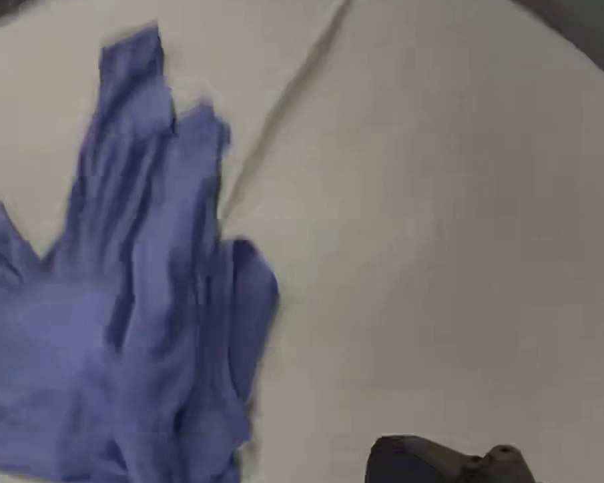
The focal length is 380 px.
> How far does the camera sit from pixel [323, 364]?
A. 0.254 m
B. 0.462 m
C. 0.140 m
A
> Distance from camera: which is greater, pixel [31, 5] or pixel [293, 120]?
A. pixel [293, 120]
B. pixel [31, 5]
B
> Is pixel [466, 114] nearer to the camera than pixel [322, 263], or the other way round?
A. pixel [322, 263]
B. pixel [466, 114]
A
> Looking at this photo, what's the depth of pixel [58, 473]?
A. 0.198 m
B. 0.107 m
A
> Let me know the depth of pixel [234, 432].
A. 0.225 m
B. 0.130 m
A
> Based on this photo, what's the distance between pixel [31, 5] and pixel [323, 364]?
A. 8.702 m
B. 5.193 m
B
